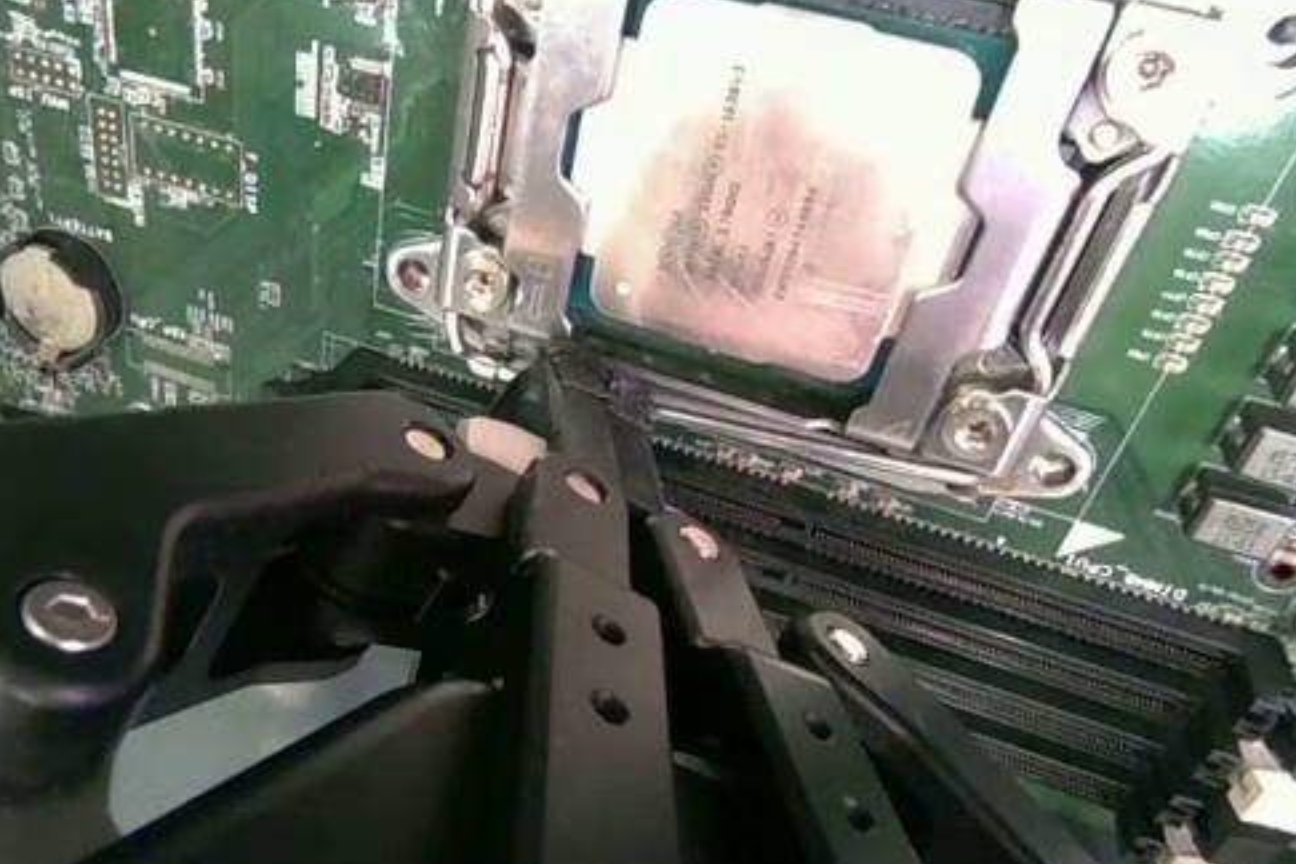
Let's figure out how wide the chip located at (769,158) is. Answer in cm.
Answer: The estimated width of the chip located at (769,158) is 4.9cm.
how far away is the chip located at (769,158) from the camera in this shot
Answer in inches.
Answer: From the lens, the chip located at (769,158) is about 5.0in away.
